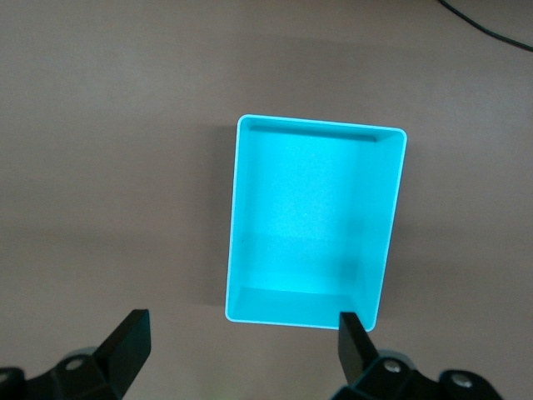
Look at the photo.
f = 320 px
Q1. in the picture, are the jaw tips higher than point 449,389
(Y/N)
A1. Y.

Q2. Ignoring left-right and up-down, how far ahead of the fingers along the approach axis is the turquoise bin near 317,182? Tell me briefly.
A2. About 41.3 centimetres, forward only.

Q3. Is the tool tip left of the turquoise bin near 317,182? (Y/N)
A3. Y

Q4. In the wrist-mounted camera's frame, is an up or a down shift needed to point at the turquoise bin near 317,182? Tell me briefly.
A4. Up, in the image.

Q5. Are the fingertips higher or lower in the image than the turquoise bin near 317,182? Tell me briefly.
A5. In the image, the fingertips appear lower than the turquoise bin near 317,182.

